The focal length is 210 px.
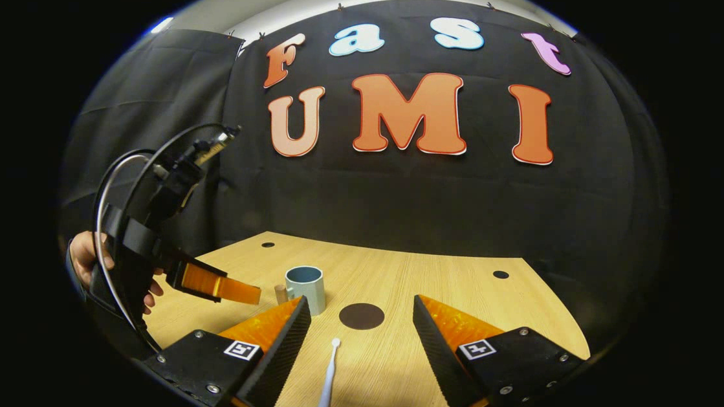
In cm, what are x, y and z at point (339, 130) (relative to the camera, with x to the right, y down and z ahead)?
(-8.0, -29.6, 69.4)

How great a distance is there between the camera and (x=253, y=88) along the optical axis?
2.558 feet

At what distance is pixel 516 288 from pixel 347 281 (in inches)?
18.76

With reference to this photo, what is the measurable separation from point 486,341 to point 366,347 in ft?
0.99

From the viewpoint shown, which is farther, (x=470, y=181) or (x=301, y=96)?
(x=301, y=96)

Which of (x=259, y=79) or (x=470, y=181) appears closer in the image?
(x=470, y=181)

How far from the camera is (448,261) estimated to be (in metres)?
0.62

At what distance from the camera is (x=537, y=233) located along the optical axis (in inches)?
20.24

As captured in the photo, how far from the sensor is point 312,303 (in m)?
0.35

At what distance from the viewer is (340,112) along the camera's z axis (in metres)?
0.67

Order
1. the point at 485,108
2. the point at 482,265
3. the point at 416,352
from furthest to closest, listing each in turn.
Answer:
the point at 482,265, the point at 485,108, the point at 416,352

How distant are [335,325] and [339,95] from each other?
0.78 m

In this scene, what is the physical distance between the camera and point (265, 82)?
77.3 centimetres

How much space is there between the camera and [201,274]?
0.20m

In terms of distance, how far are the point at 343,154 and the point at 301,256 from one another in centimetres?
42.1

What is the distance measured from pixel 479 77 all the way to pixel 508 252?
2.198 ft

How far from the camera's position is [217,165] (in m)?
0.84

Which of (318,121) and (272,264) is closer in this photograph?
(272,264)

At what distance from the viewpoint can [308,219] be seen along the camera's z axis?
0.85m

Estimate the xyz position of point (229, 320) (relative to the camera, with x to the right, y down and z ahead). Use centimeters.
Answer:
(-26.5, 26.2, 28.5)

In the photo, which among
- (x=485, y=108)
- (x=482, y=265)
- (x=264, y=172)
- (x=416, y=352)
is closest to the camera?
(x=416, y=352)

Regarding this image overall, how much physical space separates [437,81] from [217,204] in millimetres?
1125

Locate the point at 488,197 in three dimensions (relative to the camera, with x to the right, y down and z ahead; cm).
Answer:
(39.8, -2.6, 56.3)
